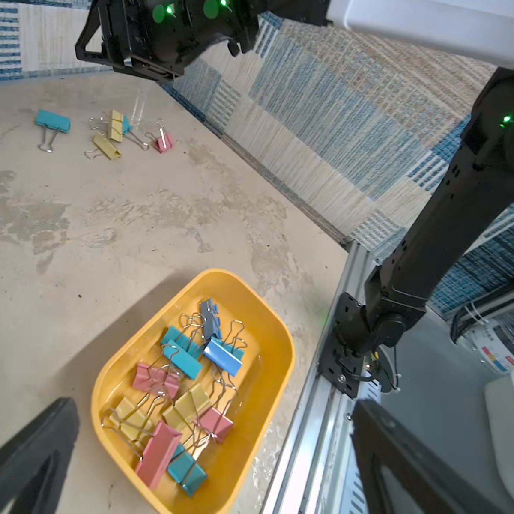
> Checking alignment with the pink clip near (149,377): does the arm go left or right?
left
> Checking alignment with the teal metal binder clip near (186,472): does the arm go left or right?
left
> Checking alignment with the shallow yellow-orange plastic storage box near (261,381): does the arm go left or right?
right
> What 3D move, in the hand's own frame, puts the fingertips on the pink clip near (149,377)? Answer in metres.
left: 0.077; down: 0.181; forward: 0.167
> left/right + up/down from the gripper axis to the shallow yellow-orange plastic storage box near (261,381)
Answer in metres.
right: 0.057; down: 0.228
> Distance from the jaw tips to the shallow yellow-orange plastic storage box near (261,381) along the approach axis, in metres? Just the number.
0.202
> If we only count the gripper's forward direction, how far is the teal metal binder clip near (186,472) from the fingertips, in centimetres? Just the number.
10.1
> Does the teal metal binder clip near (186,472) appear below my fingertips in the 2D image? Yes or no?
yes
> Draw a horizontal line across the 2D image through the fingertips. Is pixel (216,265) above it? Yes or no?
yes
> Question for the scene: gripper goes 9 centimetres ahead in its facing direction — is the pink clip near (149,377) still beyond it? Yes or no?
yes
